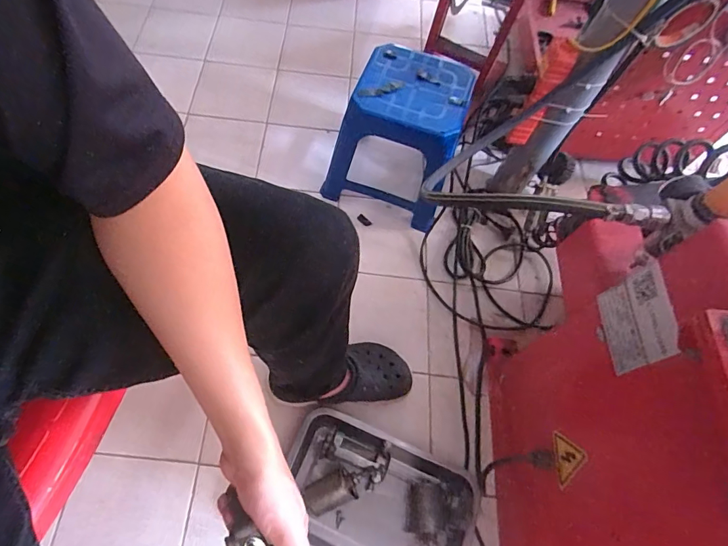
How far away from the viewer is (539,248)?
1.055 m

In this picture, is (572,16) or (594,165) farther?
(572,16)

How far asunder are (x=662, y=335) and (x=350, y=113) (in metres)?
0.625

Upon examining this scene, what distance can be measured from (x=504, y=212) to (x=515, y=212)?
2.5cm

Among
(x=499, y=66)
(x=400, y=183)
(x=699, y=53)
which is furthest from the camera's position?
(x=499, y=66)

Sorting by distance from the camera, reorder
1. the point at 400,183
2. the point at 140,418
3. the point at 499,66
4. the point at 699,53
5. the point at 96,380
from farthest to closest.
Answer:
1. the point at 499,66
2. the point at 400,183
3. the point at 699,53
4. the point at 140,418
5. the point at 96,380

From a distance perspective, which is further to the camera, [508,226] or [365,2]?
[365,2]

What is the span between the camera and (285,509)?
32.0 cm

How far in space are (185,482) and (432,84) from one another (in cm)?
87.3

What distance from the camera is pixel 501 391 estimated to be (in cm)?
87.1

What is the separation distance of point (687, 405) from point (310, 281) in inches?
26.73

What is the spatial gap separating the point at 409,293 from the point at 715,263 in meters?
0.577

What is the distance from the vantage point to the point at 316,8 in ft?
4.589

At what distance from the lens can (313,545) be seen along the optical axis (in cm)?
69.1

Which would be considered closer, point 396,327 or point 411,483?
point 411,483

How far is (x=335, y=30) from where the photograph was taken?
1393 millimetres

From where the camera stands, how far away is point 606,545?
0.714 metres

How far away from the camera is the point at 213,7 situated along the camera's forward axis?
1.371m

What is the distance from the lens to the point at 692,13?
0.808m

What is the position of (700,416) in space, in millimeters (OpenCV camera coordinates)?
(500, 216, 721)

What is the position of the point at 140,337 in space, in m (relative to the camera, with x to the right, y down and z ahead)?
(-0.193, 0.056, 0.362)

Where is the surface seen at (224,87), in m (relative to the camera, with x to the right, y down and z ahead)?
(-0.393, -0.520, 1.207)

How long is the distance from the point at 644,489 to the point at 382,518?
1.327 feet
